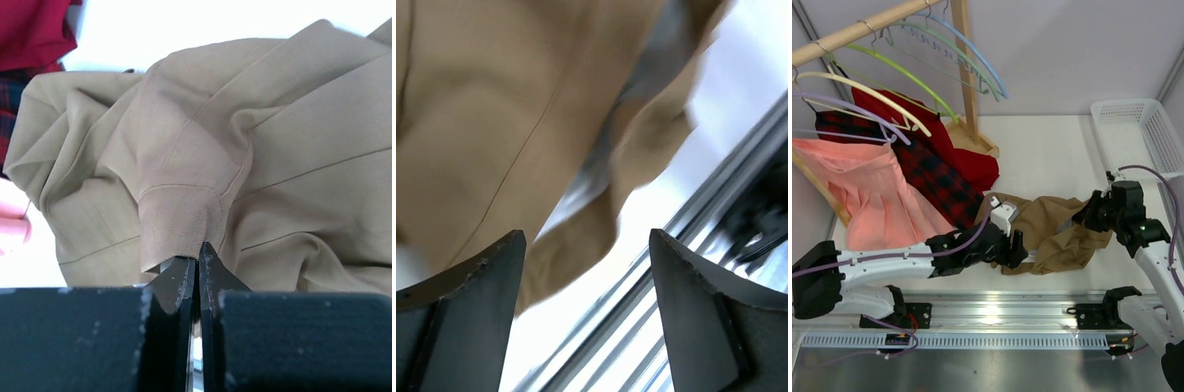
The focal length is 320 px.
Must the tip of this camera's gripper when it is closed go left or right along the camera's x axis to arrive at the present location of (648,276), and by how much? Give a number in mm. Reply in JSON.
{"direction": "right", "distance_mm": 57}

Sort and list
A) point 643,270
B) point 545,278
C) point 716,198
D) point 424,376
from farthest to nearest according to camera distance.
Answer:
point 716,198
point 643,270
point 545,278
point 424,376

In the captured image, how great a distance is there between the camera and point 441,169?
22.1cm

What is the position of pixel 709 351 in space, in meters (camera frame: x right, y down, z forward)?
(0.028, 0.037, 0.076)

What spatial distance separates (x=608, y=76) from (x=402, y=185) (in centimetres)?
17.0

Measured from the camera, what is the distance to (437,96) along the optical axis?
0.22 meters

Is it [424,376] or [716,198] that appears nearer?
[424,376]

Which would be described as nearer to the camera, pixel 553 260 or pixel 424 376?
pixel 424 376

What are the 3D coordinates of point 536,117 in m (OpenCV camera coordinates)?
(-0.042, -0.061, 0.246)

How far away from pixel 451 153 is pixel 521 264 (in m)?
0.12

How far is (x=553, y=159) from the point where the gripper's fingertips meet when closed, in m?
0.11

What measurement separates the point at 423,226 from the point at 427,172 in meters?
0.04

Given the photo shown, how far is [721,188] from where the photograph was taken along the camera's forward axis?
356mm

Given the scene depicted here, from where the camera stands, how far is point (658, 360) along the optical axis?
11.65 inches

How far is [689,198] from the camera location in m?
0.34

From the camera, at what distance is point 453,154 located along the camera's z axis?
22.3 cm

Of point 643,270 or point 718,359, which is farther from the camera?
point 643,270

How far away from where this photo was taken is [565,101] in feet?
0.83

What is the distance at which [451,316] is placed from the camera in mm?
72

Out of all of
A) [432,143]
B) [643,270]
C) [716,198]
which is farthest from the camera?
[716,198]

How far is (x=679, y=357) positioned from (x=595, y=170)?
19.0cm

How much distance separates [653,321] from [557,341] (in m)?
0.09

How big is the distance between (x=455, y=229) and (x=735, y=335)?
203 millimetres

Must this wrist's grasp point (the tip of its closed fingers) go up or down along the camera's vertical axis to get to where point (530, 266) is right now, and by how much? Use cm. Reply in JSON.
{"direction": "down", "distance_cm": 3.9}

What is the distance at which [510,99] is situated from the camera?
238 millimetres

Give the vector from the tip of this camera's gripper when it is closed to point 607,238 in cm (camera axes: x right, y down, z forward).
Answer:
(1.6, 1.9, 12.9)

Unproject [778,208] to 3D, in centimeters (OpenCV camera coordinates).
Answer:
(20.9, 1.3, 35.7)
